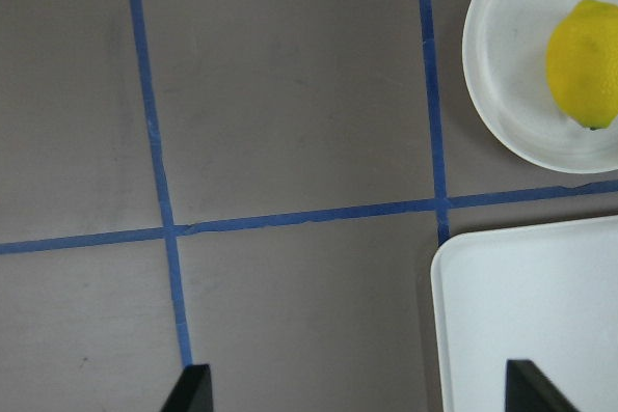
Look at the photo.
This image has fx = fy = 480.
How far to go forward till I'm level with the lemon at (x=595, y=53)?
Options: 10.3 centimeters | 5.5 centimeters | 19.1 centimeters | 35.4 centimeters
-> 19.1 centimeters
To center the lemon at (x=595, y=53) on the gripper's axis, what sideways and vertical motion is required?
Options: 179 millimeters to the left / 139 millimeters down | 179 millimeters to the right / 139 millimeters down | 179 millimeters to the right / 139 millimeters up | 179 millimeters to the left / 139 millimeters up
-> 179 millimeters to the right / 139 millimeters up
